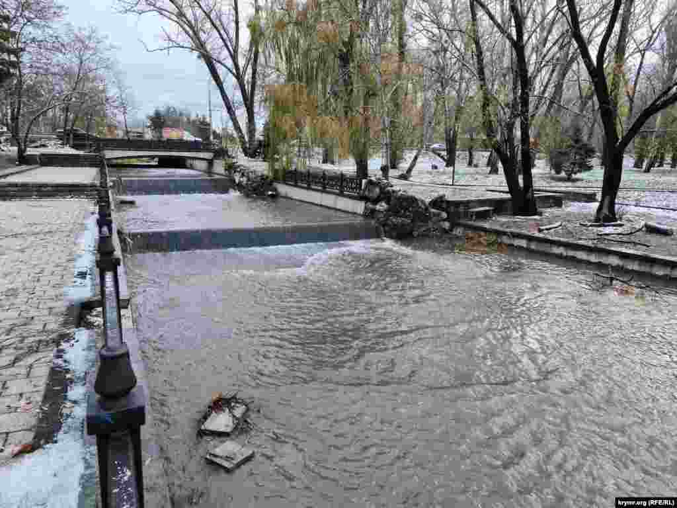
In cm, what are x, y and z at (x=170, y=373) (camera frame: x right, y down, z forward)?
(-207, 147, 550)

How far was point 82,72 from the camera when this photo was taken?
39844 mm

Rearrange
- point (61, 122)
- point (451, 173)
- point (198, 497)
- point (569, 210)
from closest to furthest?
point (198, 497), point (569, 210), point (451, 173), point (61, 122)

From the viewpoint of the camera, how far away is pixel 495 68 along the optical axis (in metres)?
20.0

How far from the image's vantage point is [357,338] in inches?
261

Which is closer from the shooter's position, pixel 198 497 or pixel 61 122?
pixel 198 497

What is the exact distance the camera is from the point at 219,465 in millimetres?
3975

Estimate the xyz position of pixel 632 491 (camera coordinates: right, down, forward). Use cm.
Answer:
(252, 203, 382)

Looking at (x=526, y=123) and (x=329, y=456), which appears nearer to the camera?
(x=329, y=456)

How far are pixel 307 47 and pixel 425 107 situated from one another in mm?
8543

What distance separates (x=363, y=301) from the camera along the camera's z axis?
321 inches

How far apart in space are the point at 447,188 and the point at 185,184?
12252mm

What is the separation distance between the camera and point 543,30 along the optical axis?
49.2 feet

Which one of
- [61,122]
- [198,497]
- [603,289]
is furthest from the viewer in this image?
[61,122]

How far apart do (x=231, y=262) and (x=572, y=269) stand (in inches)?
310

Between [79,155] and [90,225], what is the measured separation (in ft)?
63.7

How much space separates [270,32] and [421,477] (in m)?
18.6

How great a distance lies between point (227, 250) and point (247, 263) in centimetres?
140

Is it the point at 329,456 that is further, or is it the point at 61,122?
the point at 61,122

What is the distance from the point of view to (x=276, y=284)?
8.94 m

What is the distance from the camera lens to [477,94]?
43.9ft

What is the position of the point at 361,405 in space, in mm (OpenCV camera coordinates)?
(254, 1691, 4969)

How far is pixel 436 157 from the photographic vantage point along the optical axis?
39.1m
